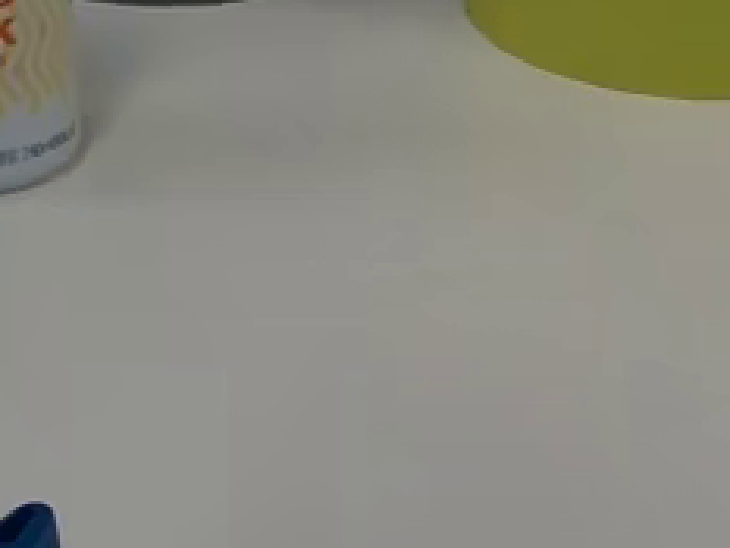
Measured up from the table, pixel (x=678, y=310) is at zero centimetres.
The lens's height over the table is eighteen centimetres.
